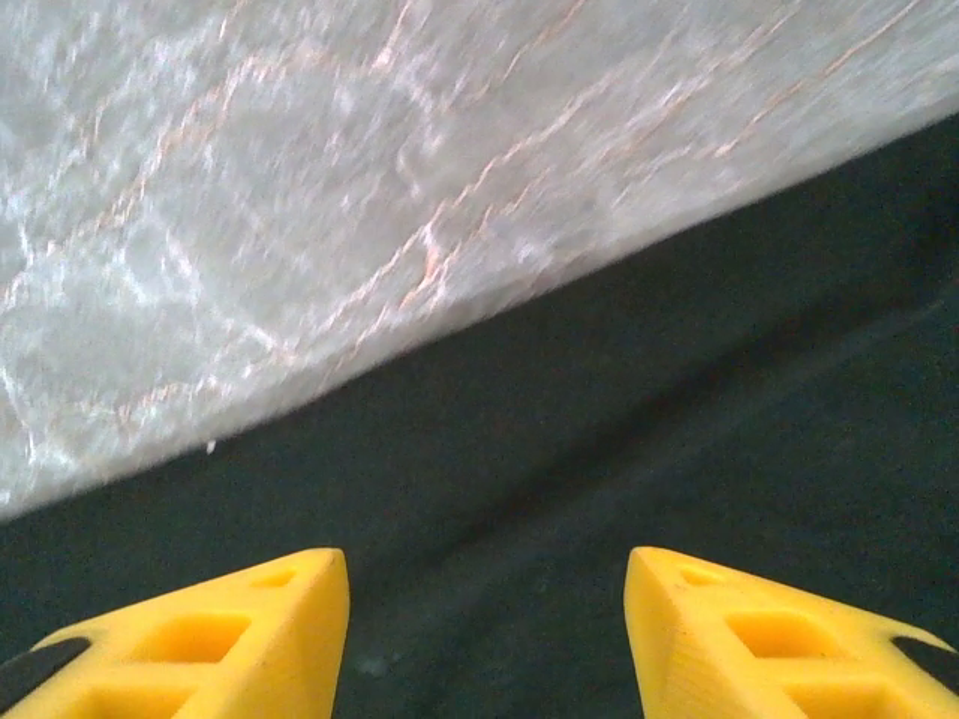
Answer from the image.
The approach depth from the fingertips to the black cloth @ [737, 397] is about 6.3 centimeters.
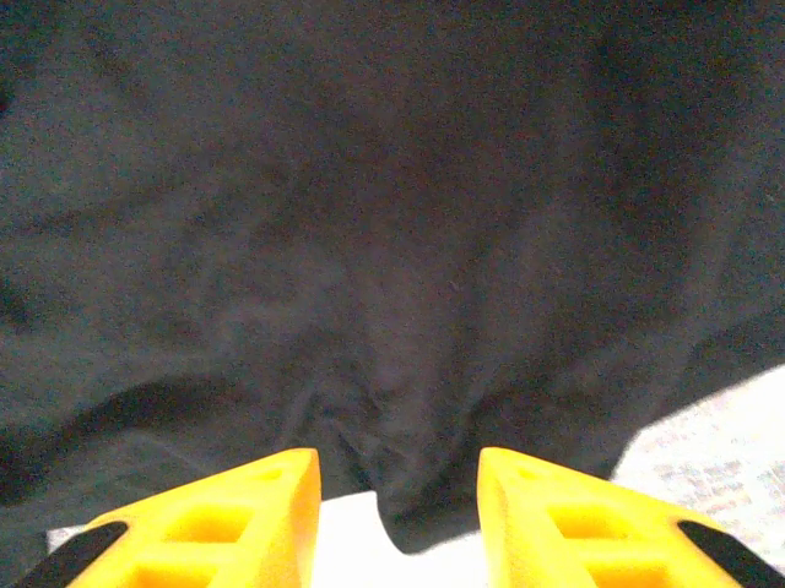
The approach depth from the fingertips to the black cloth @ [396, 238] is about 8.0 centimeters.
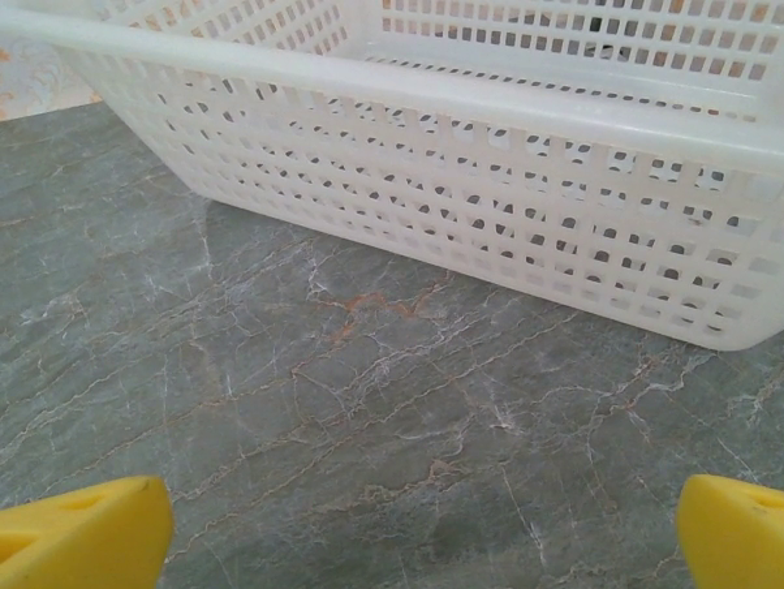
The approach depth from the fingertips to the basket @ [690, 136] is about 3.3 centimeters.
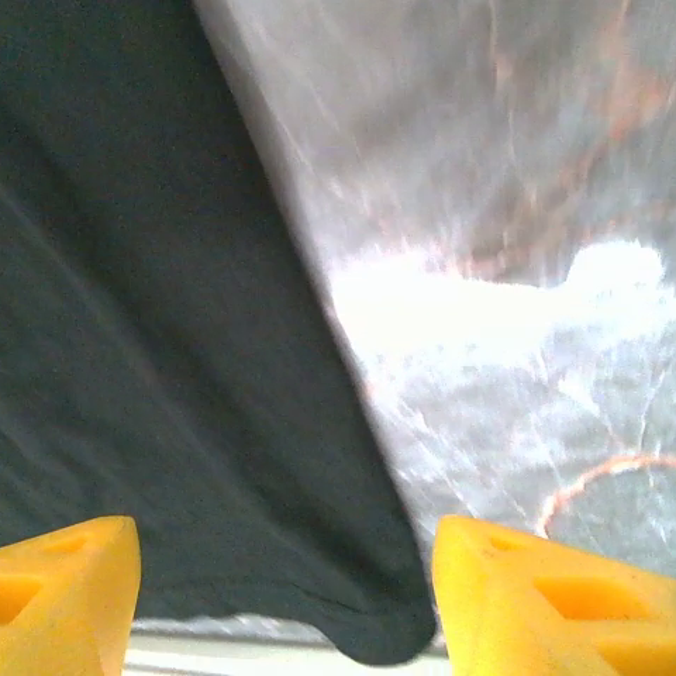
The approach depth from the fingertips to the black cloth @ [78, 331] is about 9.0 centimeters.
